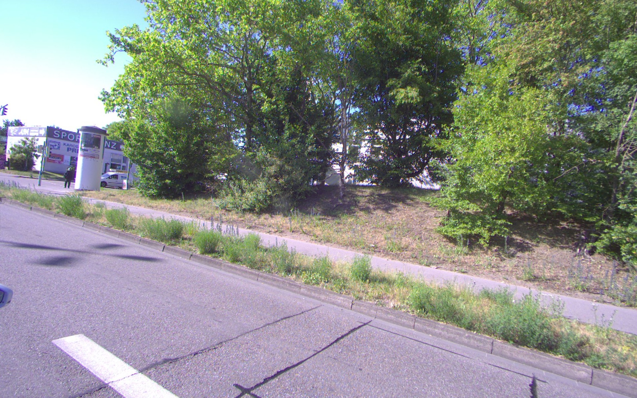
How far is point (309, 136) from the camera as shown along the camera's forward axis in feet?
60.1

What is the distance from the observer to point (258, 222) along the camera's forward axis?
12.8m

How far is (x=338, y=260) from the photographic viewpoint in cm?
822

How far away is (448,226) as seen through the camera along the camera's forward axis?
10.4m

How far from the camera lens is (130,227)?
954cm

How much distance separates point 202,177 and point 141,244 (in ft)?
31.9

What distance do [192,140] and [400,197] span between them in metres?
11.1

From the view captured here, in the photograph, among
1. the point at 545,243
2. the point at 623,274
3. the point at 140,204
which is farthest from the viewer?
the point at 140,204

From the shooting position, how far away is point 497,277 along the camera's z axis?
26.4ft

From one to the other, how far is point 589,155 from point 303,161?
10646 millimetres

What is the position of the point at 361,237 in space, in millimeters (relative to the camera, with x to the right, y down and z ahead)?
(1394, 946, 10974)

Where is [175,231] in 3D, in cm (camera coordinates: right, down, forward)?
(-376, 59, 850)

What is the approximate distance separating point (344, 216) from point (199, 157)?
346 inches

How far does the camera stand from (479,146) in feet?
30.5

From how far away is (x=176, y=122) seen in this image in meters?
16.5

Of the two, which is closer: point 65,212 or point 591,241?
point 591,241

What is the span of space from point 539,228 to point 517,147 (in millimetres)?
3449

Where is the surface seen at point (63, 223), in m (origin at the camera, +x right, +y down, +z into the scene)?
(-8.11, 0.46, 10.36)

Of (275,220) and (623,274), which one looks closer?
(623,274)

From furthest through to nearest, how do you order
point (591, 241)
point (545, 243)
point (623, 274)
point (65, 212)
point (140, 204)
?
point (140, 204)
point (65, 212)
point (545, 243)
point (591, 241)
point (623, 274)

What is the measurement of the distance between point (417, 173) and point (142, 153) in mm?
14333

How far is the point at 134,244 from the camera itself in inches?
328

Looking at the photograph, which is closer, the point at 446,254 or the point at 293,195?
the point at 446,254
